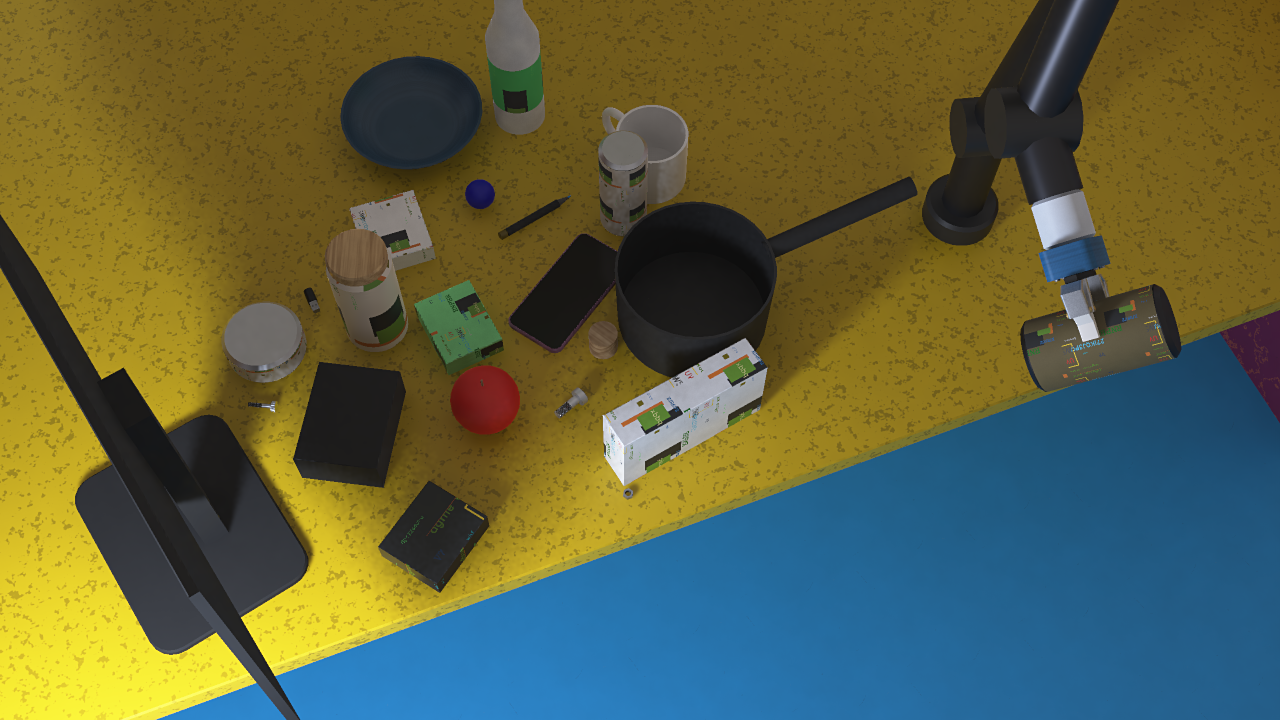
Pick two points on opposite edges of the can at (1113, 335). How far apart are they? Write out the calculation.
True size ≈ 12.7 cm
Edges: (1025, 361), (1174, 318)
Apparent size = √((1174 - 1025)² + (361 - 318)²) = 155 px
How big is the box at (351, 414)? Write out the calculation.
True size ≈ 12.1 cm
Edges: (336, 481), (363, 367)
Apparent size = √((363 - 336)² + (481 - 367)²) = 117 px
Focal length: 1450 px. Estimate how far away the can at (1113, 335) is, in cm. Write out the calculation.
Depth = focal length · true size / apparent size = 1450 · 12.7 / 155 = 118.8 cm
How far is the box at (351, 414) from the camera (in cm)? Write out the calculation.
Depth = focal length · true size / apparent size = 1450 · 12.1 / 117 = 150.0 cm
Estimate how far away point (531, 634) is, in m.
2.074
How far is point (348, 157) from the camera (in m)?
1.695
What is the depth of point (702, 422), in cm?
147.8
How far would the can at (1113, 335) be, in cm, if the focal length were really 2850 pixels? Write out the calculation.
Depth = focal length · true size / apparent size = 2850 · 12.7 / 155 = 233.5 cm
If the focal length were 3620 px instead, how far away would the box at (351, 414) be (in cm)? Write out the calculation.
Depth = focal length · true size / apparent size = 3620 · 12.1 / 117 = 374.4 cm
